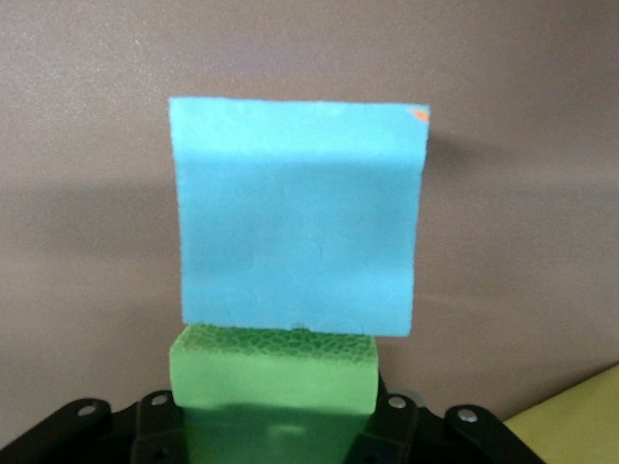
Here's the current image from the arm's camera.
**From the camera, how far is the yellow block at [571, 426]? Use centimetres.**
14.5 centimetres

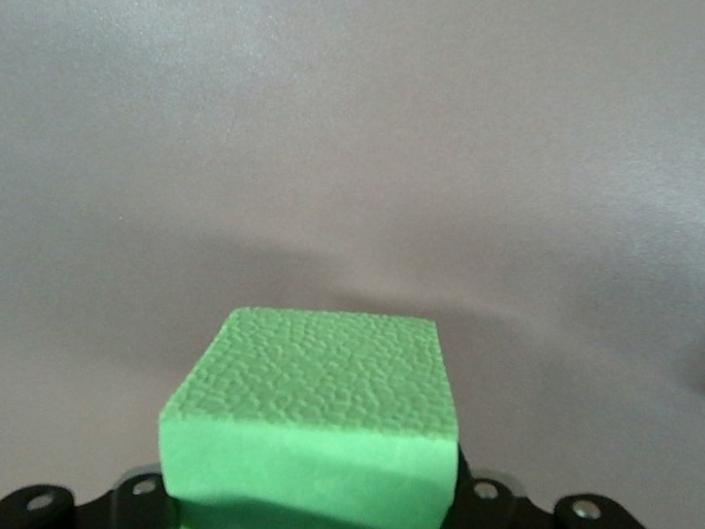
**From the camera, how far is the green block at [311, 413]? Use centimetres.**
10.7 centimetres

